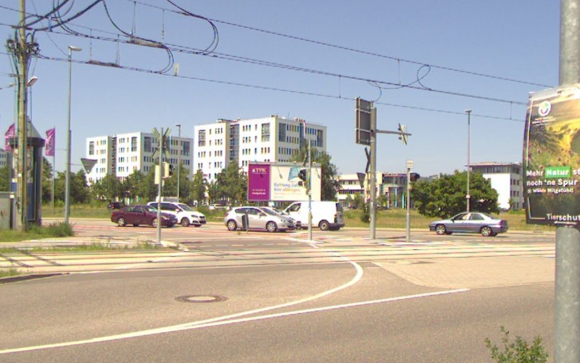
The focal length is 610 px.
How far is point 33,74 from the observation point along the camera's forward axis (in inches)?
928

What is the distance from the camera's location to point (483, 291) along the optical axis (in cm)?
1047

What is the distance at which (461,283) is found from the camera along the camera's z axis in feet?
37.1

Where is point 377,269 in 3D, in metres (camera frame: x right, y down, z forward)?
(1.89, 1.87, 13.75)

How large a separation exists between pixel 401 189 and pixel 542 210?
64.9 metres

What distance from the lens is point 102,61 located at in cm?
1783

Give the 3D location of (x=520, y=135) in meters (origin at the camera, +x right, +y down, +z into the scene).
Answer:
(1.48, -0.28, 4.15)

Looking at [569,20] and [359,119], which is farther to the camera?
[359,119]

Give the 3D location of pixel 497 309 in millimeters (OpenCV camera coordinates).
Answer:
(2817, 1691, 8692)

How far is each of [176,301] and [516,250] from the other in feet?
49.7

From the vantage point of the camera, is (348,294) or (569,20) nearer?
(569,20)

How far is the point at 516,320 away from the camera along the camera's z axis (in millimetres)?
7868

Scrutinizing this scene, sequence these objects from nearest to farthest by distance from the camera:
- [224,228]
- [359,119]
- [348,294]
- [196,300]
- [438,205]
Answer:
[196,300]
[348,294]
[359,119]
[224,228]
[438,205]

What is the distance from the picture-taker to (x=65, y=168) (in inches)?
1142

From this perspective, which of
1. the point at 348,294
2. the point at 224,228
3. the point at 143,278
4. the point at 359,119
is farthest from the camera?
the point at 224,228

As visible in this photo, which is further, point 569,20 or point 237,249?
point 237,249

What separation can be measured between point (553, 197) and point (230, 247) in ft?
54.4

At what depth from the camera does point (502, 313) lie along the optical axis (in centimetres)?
838

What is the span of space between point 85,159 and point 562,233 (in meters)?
28.2

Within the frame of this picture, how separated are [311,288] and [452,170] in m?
58.2

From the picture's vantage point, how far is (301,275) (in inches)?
481

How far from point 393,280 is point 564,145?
781 cm

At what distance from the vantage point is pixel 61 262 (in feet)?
47.1
